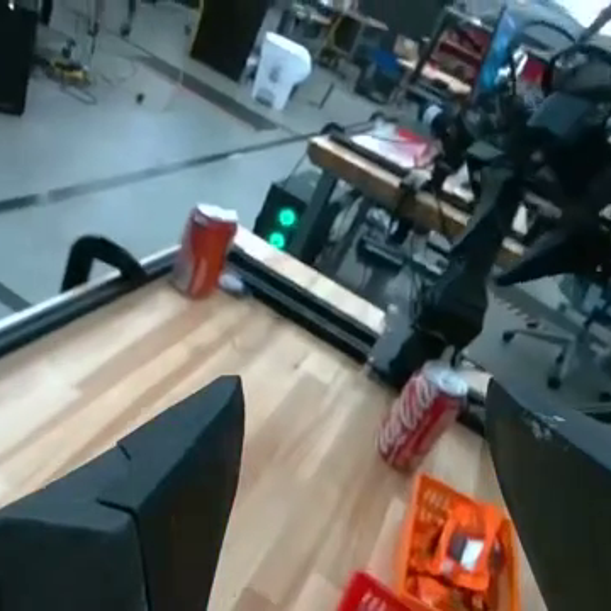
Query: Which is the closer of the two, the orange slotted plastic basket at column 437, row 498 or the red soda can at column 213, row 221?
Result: The orange slotted plastic basket.
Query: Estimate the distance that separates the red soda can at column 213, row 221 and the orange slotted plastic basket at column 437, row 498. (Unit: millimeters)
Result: 428 millimeters.
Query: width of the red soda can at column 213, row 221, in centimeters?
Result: 6.2 centimeters.
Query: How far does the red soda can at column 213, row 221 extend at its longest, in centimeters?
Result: 12.6 centimeters.
